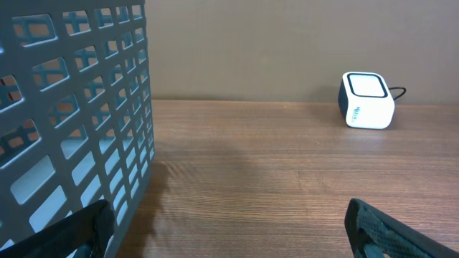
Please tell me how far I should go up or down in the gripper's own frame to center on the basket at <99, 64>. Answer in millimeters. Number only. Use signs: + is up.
39

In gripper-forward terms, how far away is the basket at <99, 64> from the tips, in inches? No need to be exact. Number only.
4

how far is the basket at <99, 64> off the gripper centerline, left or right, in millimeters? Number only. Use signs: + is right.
-99

